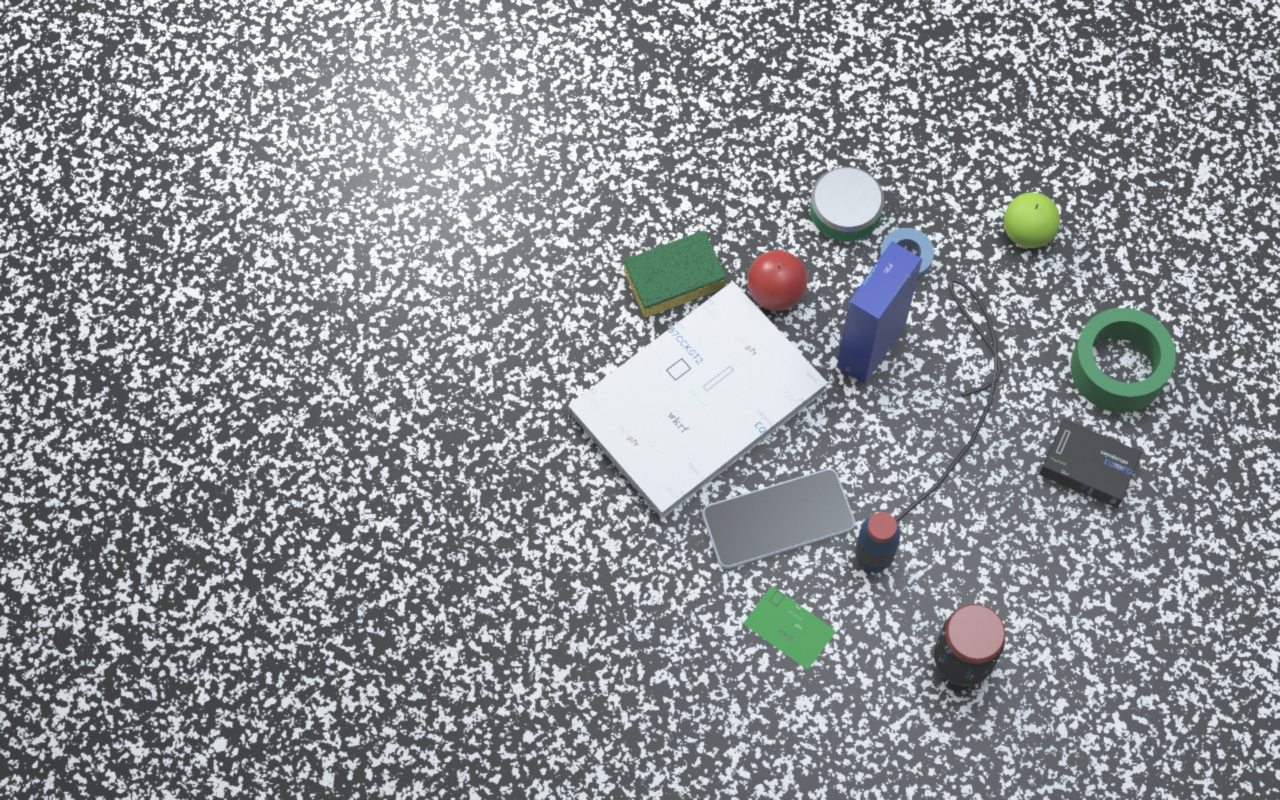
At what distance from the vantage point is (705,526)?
88.01 inches

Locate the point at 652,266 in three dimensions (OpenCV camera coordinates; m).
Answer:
(0.014, -0.154, 2.326)

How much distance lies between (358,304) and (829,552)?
0.616 m

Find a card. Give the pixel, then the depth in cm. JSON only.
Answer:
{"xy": [789, 627], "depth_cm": 218.9}

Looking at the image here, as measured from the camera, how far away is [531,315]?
233.8 cm

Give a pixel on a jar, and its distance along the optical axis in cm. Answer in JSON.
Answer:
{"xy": [969, 645], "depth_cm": 207.6}

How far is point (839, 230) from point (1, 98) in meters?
1.030

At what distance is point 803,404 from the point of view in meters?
2.280

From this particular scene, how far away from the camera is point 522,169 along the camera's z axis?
2413 millimetres

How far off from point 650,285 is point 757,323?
0.130 m

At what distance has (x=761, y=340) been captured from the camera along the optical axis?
2.296 m

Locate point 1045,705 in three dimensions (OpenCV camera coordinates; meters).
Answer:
(0.431, 0.325, 2.151)

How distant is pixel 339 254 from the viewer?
2.373 m

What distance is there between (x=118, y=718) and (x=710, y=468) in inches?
27.28

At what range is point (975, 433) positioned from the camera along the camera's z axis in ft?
7.436

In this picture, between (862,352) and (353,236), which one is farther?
(353,236)

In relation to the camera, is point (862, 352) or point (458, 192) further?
point (458, 192)

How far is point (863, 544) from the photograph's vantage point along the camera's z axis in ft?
7.080
